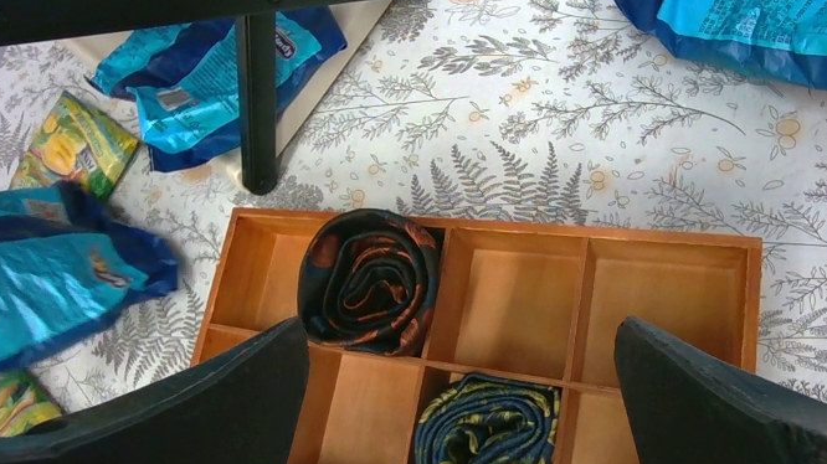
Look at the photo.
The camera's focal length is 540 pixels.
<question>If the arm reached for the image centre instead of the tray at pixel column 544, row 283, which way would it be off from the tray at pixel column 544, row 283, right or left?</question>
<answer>left</answer>
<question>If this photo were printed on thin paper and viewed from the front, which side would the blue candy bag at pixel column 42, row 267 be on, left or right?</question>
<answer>left</answer>
